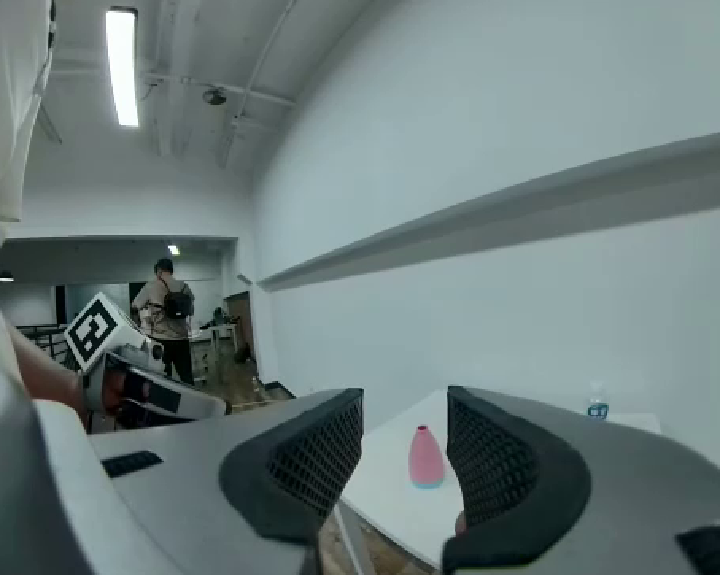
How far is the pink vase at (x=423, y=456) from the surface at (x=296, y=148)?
Around 229.0 cm.
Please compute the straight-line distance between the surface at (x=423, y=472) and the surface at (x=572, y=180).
Around 89.2 cm.
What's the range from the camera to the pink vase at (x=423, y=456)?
Around 47.1 cm.
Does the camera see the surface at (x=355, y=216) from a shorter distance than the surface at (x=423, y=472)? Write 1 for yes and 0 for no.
0
